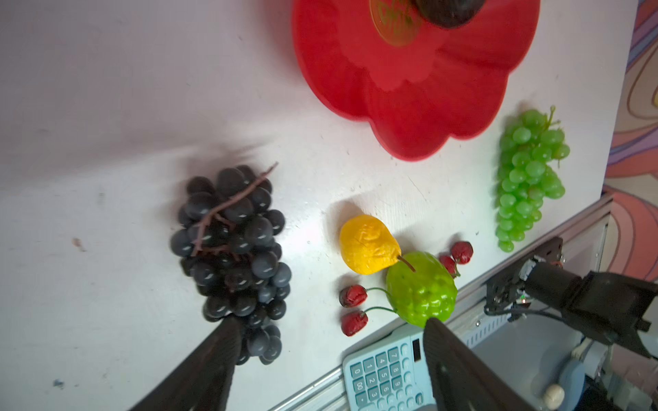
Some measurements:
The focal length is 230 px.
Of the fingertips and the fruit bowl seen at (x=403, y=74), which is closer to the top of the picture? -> the fruit bowl seen at (x=403, y=74)
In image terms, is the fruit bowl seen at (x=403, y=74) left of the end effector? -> no
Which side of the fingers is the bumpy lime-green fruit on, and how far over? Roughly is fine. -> 95 mm to the right
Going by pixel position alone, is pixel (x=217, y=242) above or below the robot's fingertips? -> above
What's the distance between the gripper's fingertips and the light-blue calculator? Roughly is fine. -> 261 mm
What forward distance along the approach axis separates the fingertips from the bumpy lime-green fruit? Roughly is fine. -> 109 mm
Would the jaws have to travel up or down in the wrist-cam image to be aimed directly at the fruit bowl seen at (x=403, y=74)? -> up
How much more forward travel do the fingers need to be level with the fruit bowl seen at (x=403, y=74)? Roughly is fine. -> 196 mm
